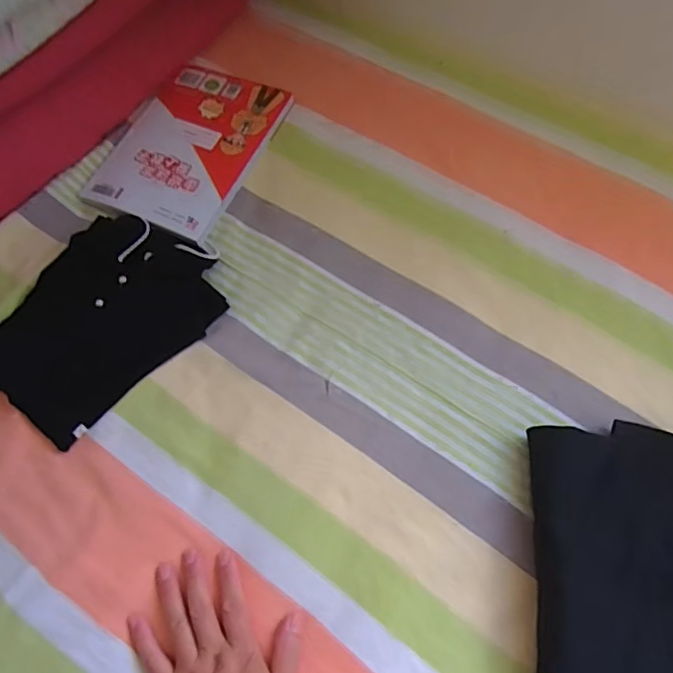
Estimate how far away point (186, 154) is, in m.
0.645
